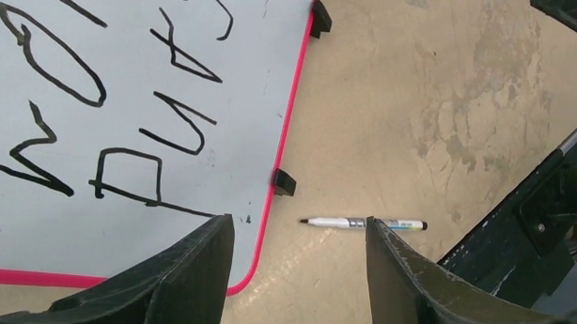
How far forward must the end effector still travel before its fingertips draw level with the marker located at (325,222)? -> roughly 4.6 inches
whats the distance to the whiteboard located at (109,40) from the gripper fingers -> roughly 5.3 inches
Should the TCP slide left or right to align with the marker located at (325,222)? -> right
